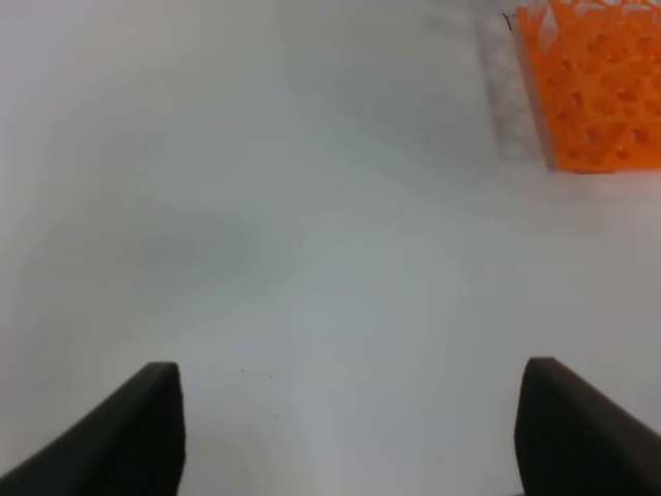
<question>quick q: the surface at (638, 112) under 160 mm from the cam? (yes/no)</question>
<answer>no</answer>
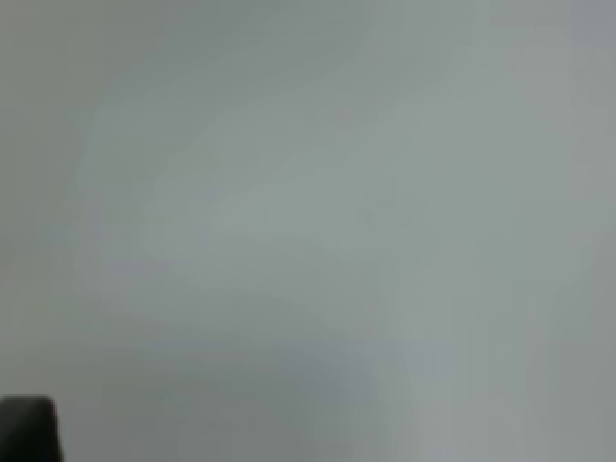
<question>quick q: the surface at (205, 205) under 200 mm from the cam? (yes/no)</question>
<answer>no</answer>
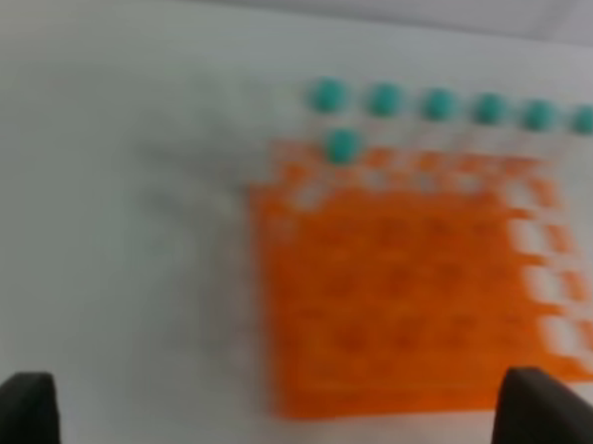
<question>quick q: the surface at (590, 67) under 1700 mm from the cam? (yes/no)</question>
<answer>yes</answer>
